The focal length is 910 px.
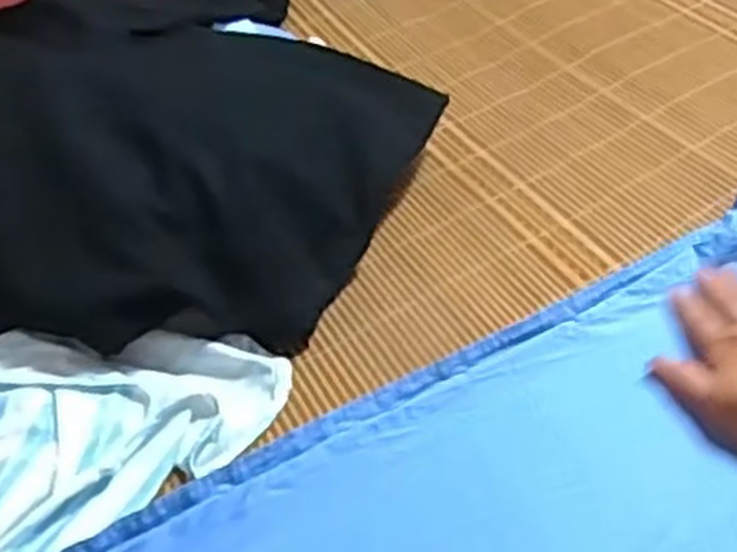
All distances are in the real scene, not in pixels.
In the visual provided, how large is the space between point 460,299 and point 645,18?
450 millimetres

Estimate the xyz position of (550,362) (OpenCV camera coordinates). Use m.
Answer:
(0.128, 0.062, 0.633)

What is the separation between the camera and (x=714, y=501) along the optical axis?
52.1 cm

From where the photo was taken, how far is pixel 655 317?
0.643 metres

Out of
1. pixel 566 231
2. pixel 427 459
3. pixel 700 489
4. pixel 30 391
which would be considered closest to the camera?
pixel 700 489

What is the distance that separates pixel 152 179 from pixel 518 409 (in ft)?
1.013

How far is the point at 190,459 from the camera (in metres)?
0.643

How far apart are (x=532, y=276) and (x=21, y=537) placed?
371 mm

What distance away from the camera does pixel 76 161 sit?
0.692m

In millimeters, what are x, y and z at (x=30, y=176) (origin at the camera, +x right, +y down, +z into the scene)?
(-214, -68, 680)

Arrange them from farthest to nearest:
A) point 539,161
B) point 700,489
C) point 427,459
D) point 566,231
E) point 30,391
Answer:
1. point 539,161
2. point 566,231
3. point 30,391
4. point 427,459
5. point 700,489

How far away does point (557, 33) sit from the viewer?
97.1 cm

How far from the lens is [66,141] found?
0.700 metres

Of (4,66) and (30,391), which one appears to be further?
(4,66)

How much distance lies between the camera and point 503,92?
90.8 centimetres

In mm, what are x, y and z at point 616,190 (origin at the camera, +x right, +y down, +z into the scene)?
(213, -73, 760)

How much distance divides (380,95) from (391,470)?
360 mm

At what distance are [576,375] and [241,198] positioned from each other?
0.920 feet

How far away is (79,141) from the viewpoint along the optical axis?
2.305 feet

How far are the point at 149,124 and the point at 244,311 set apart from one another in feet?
0.520

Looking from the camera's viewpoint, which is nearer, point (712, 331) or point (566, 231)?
point (712, 331)

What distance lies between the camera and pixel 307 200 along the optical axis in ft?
2.411

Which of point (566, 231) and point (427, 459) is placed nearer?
point (427, 459)
